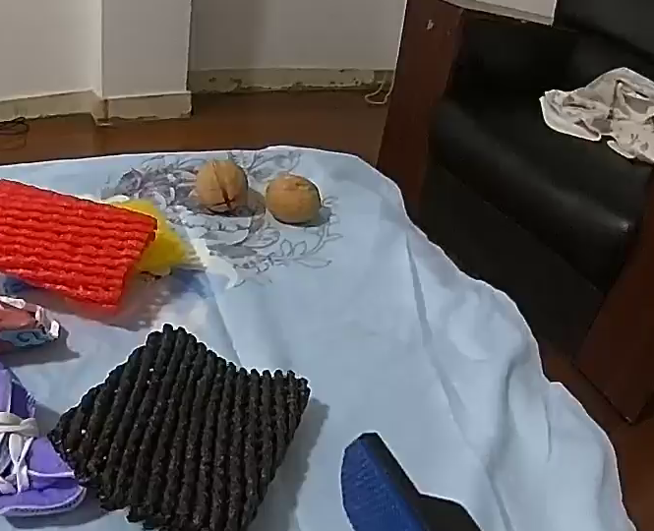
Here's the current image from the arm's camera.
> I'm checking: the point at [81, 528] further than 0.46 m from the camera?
no
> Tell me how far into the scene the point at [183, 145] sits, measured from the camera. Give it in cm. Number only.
169.7
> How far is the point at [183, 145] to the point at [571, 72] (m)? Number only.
1.124
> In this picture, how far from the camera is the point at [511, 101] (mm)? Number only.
1313
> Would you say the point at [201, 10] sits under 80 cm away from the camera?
no
